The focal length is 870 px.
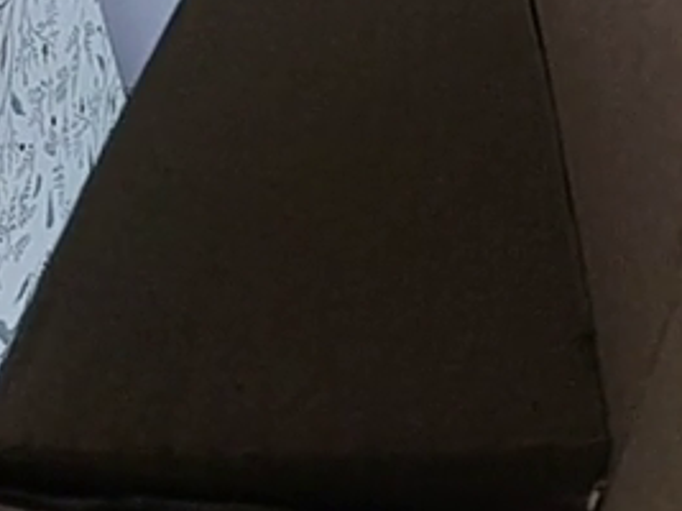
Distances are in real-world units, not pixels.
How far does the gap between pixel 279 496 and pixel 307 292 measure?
0.77 inches

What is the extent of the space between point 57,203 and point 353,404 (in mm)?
683

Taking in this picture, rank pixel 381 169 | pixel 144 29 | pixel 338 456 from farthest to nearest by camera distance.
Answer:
pixel 144 29
pixel 381 169
pixel 338 456

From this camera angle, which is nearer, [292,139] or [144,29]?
[292,139]

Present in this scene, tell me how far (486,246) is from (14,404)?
4.3 centimetres

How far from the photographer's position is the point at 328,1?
113mm

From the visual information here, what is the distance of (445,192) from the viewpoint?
0.270 ft

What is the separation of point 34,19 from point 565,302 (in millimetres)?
622

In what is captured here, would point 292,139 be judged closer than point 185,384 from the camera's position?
No

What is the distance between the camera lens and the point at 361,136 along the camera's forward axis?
9.0 centimetres

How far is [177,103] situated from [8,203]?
0.548 meters

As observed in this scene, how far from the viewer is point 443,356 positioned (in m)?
0.068

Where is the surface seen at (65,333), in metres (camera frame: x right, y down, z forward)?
(-0.024, 0.007, 0.073)

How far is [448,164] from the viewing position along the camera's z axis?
85mm

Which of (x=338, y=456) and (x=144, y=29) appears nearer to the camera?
(x=338, y=456)

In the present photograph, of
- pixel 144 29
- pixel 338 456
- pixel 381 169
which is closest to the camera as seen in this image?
pixel 338 456

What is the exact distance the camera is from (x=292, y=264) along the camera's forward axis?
3.04 inches

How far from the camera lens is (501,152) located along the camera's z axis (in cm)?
8.6

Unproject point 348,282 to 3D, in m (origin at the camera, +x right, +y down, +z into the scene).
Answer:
(0.001, 0.002, 0.075)

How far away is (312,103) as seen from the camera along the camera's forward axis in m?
0.096

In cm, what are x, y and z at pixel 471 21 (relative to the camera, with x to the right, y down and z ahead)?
(1.6, -2.9, 10.5)

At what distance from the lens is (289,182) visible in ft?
0.281
